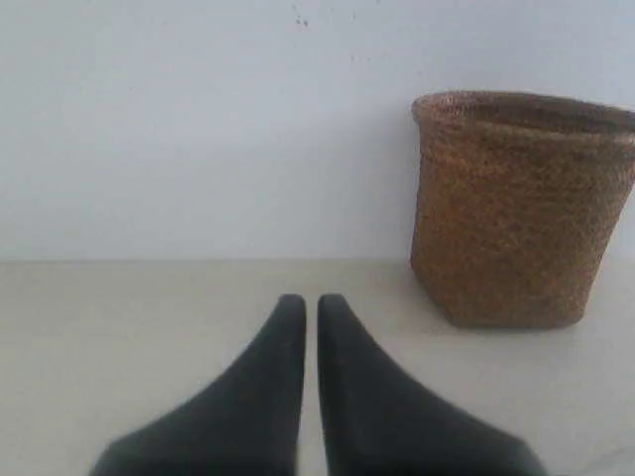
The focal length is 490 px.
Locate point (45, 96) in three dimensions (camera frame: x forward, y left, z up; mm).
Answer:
(607, 333, 147)

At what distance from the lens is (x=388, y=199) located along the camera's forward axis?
2.276ft

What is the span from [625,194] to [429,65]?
27.7cm

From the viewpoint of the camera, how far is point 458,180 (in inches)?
20.16

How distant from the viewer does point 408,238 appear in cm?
71.7

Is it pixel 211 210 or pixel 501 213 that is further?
pixel 211 210

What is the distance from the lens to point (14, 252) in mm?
677

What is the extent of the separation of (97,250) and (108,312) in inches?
5.99

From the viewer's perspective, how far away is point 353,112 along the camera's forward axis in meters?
0.65

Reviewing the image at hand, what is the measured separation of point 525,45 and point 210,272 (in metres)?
0.51

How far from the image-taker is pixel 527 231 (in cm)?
49.3

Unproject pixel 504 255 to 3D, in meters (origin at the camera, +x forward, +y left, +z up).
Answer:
(0.511, -0.196, -0.041)

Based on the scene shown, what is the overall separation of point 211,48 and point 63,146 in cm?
22.8

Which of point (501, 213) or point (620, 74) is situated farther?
point (620, 74)

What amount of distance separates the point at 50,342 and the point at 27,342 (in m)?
0.02

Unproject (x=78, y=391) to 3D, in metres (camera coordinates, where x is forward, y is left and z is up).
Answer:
(0.440, 0.211, -0.157)

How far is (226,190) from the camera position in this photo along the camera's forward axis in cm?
66.9

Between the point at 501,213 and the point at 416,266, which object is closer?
the point at 501,213

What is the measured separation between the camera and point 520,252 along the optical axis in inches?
19.86

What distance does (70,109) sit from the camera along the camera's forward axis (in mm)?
617

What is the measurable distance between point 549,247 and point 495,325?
0.366ft
